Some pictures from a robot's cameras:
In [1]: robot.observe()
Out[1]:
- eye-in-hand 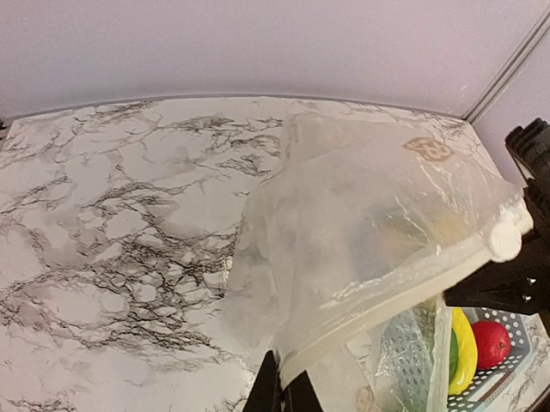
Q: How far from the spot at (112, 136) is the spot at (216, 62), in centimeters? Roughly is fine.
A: about 22 centimeters
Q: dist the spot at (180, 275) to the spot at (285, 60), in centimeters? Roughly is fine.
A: about 41 centimeters
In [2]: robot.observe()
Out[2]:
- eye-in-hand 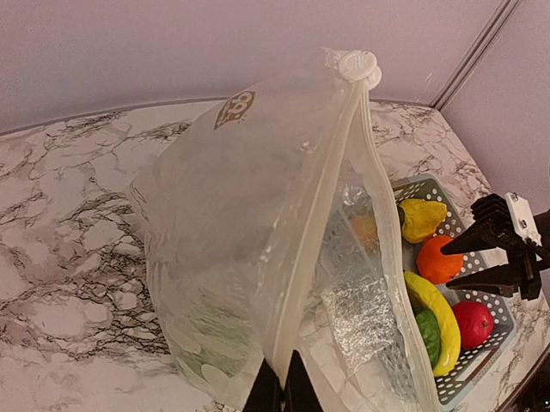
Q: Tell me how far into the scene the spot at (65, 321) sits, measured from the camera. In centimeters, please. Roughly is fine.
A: about 27 centimeters
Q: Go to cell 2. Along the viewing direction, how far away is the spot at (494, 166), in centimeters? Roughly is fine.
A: about 63 centimeters
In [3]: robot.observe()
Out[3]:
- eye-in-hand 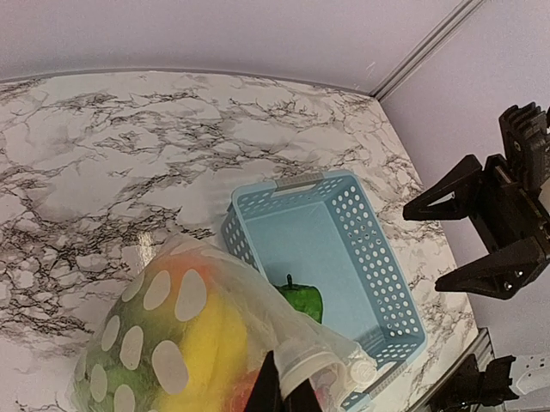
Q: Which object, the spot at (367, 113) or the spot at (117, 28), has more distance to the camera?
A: the spot at (367, 113)
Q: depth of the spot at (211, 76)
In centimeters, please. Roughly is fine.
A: about 50 centimeters
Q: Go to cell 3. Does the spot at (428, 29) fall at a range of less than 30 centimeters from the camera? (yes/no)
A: no
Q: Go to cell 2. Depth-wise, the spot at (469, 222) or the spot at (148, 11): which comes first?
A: the spot at (148, 11)
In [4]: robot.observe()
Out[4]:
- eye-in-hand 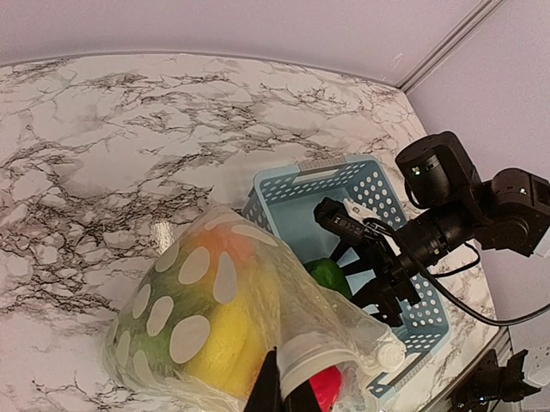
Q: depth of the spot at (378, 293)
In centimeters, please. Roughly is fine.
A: about 26 centimeters
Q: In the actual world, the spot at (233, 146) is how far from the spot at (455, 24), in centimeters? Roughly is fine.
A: about 66 centimeters
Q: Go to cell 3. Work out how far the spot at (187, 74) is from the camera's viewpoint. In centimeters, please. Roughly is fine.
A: about 48 centimeters
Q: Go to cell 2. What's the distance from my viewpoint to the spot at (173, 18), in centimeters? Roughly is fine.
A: about 37 centimeters
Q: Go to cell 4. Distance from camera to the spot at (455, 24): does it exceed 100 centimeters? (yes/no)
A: no
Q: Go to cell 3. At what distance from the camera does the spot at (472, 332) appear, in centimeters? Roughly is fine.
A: about 56 centimeters
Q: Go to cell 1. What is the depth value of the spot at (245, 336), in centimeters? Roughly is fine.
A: about 31 centimeters
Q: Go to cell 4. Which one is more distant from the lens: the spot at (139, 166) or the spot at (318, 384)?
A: the spot at (139, 166)
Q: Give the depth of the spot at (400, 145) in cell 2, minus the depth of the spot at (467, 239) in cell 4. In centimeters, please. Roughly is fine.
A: 33 centimeters
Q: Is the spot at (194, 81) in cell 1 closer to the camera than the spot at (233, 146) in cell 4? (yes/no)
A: no
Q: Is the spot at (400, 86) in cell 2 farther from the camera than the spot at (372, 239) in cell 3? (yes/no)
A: yes
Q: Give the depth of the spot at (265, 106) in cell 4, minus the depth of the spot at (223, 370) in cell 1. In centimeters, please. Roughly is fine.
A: 19 centimeters
